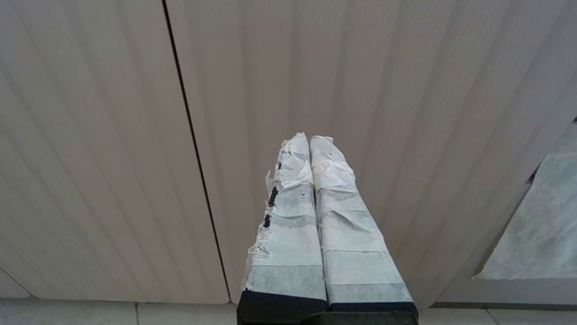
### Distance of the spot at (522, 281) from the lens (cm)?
63.4 centimeters

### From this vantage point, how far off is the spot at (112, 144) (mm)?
387 millimeters

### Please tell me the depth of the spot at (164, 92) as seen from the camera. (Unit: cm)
33.8 centimeters

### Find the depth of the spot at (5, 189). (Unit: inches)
17.6 inches

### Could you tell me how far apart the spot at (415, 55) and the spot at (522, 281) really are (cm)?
55.9 centimeters

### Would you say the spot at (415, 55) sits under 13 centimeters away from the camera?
No

